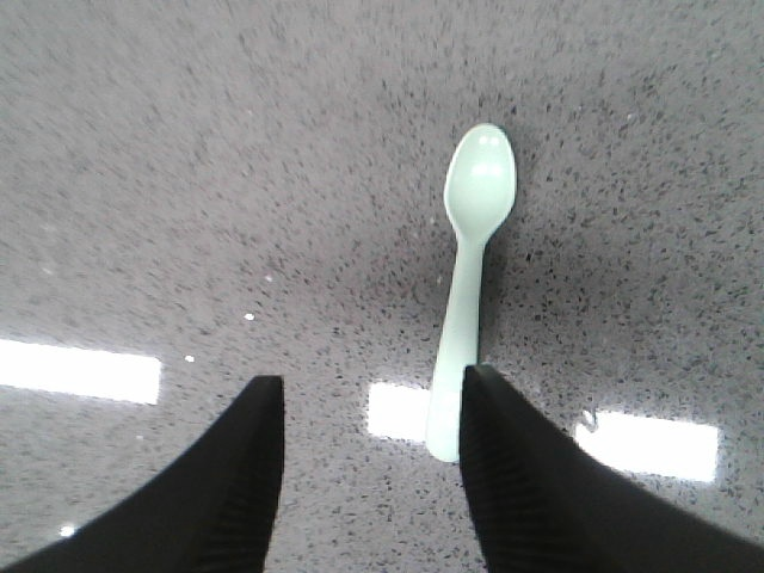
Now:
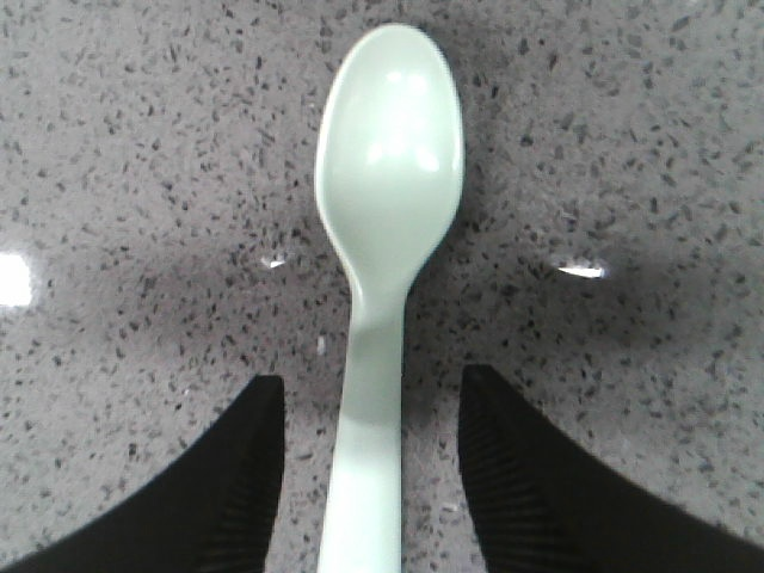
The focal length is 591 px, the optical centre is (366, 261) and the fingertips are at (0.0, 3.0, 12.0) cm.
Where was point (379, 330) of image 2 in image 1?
[470, 264]
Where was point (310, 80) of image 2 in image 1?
[444, 150]
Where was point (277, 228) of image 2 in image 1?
[422, 218]
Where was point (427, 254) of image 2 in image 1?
[496, 227]
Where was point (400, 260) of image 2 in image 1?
[482, 228]
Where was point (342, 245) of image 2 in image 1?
[454, 222]
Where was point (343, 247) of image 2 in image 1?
[455, 223]
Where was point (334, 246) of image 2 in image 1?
[451, 223]
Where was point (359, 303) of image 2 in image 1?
[461, 249]
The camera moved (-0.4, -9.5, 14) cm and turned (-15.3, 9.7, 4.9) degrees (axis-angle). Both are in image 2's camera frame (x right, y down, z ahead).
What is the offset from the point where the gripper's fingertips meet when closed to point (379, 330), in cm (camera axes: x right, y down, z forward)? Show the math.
In image 1: (470, 264)
Lens distortion: small
With the camera's turn undone = (470, 264) rotated by (15.3, -9.7, -4.9) degrees = (363, 99)
Disparity in y = 99 - 330 = -231 px
Pixels from centre = 99 - 261 = -162 px
Depth = (focal length * move down - pixels from centre * move ahead) / disparity = (591 * (-9.5) - (-162) * 14) / (-231) = (-5614.5 - (-2268)) / (-231) = -3346.5 / (-231) = 14.5 cm
Right of the camera = (x - centre x) * depth / focal length = (379 - 366) * 14.5 / 591 = 0.3 cm
Down from the camera = (y - centre y) * depth / focal length = (330 - 261) * 14.5 / 591 = 1.7 cm
Offset = (right, down, depth) - fingertips = (0.3, 1.7, 14.5) - (0.0, 3.0, 12.0) = (0.3, -1.3, 2.5) cm
If I closed now, would that point be between the fingertips? no
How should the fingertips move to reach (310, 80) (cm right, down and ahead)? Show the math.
In image 1: (444, 150)
Lens distortion: small
With the camera's turn undone = (444, 150) rotated by (15.3, -9.7, -4.9) degrees = (328, -28)
Disparity in y = -28 - 80 = -108 px
Pixels from centre = -28 - 261 = -289 px
Depth = (focal length * move down - pixels from centre * move ahead) / disparity = (591 * (-9.5) - (-289) * 14) / (-108) = (-5614.5 - (-4046)) / (-108) = -1568.5 / (-108) = 14.5 cm
Right of the camera = (x - centre x) * depth / focal length = (310 - 366) * 14.5 / 591 = -1.4 cm
Down from the camera = (y - centre y) * depth / focal length = (80 - 261) * 14.5 / 591 = -4.4 cm
Offset = (right, down, depth) - fingertips = (-1.4, -4.4, 14.5) - (0.0, 3.0, 12.0) = (-1.4, -7.4, 2.5) cm
If I closed now, would that point be between the fingertips? no
